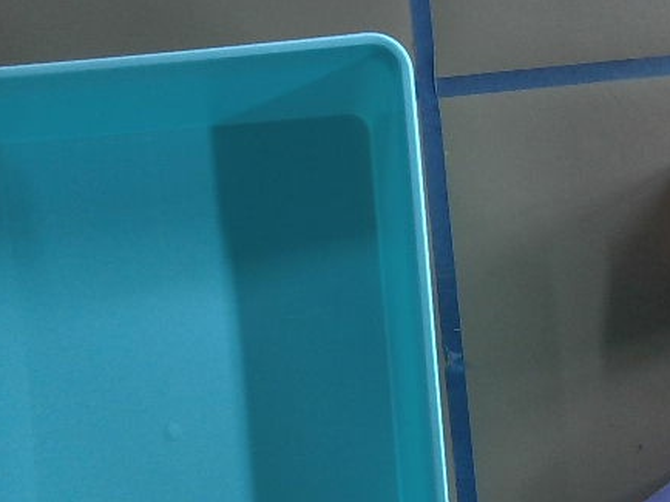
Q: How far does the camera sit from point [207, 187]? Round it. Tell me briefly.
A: Approximately 36 centimetres.
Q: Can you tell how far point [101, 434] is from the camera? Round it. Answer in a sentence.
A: Point [101, 434] sits about 36 centimetres away.
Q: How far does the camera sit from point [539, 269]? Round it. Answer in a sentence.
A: It's 36 centimetres away.
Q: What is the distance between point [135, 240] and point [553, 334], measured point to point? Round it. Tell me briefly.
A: 21 centimetres
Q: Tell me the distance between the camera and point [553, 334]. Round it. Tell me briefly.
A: Estimated at 36 centimetres.
